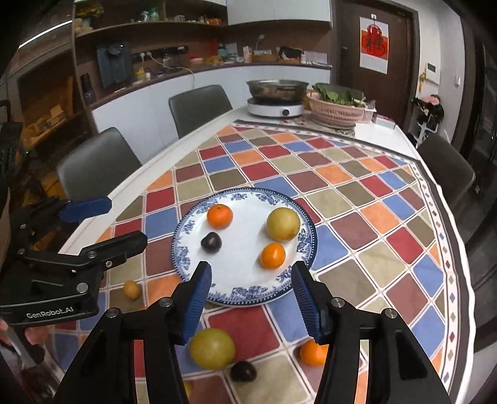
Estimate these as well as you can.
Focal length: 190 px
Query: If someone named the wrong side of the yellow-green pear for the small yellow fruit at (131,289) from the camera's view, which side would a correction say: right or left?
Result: left
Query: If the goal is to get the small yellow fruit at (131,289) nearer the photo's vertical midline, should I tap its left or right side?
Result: left
